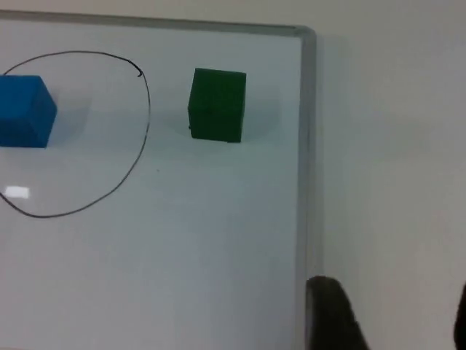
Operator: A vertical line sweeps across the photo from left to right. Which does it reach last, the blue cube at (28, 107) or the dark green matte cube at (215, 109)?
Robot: The dark green matte cube.
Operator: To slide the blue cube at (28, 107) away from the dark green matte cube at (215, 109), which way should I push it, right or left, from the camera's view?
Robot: Left.
